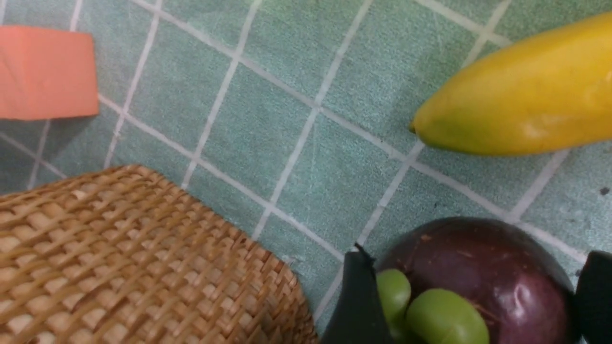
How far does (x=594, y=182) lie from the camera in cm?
14.1

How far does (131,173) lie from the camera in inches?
7.46

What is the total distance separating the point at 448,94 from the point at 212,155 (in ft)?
0.343

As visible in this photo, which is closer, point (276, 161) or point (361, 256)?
point (361, 256)

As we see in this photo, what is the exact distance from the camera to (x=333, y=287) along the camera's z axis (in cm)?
17.8

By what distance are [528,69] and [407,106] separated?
0.154 ft

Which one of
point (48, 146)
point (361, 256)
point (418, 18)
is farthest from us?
point (48, 146)

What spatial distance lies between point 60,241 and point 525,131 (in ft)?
0.468

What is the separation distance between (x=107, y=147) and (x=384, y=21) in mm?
140

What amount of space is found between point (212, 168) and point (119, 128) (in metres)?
0.052

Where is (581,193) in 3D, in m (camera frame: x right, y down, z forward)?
(0.090, 0.005, 0.143)

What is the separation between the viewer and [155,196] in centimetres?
18.2

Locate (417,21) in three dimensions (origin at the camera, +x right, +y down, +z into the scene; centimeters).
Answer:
(3.8, -5.4, 15.2)

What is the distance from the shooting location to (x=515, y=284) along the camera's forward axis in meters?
0.111

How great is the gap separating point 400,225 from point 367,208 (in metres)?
0.014

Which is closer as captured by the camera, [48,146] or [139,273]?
[139,273]

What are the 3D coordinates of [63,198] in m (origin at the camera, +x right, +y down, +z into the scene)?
(-0.090, 0.008, 0.159)

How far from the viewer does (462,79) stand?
12.8 centimetres

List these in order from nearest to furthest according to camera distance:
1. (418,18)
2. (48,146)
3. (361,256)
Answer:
1. (361,256)
2. (418,18)
3. (48,146)

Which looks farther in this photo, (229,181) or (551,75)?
(229,181)

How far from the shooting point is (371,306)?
0.090m

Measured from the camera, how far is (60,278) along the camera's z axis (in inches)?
4.87

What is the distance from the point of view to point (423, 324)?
0.110 metres
